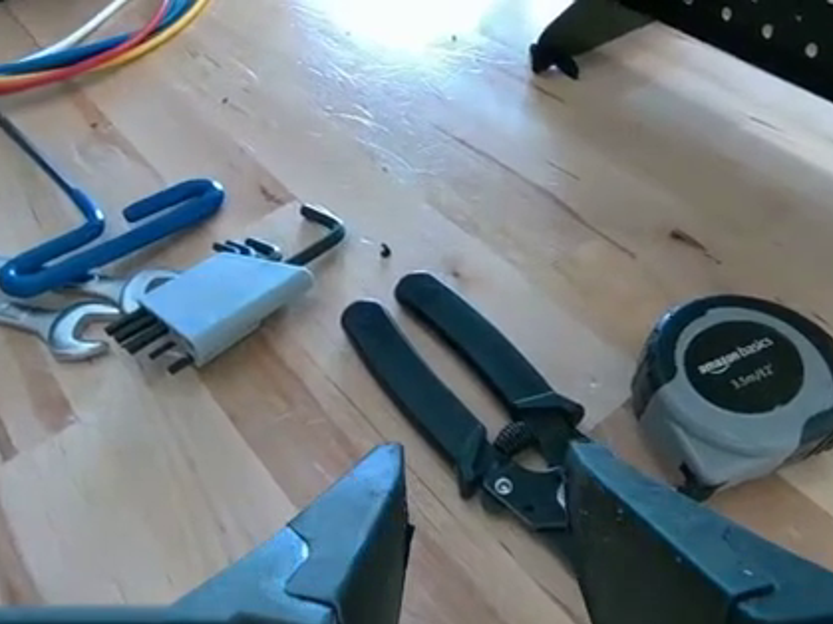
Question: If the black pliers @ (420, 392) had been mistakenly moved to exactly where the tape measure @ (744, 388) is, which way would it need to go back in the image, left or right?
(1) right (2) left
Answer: 2

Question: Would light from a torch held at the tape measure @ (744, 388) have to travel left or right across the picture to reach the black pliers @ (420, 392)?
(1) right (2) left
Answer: 2

